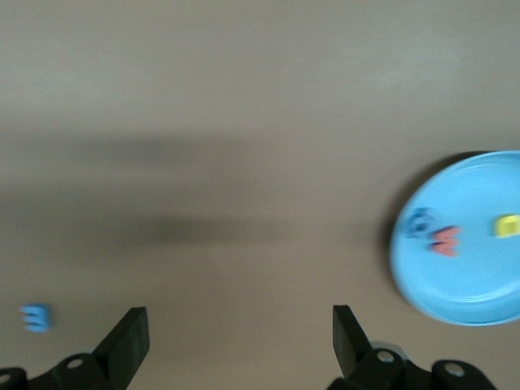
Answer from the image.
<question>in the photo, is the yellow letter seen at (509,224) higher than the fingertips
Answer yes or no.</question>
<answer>Yes.</answer>
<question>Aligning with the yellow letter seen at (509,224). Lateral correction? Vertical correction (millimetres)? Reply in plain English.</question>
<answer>The end effector points straight at the yellow letter seen at (509,224) after shifting 276 millimeters right and 10 millimeters up.</answer>
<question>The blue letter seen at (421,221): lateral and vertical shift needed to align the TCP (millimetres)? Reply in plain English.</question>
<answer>The end effector points straight at the blue letter seen at (421,221) after shifting 184 millimeters right and 13 millimeters up.</answer>
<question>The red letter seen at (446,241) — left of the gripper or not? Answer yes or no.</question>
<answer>No.</answer>
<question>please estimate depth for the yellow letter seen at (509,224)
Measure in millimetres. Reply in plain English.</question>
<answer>The yellow letter seen at (509,224) has a depth from the camera of 331 millimeters.</answer>
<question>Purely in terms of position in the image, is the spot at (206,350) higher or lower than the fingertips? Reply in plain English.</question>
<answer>The spot at (206,350) is lower in the image.</answer>
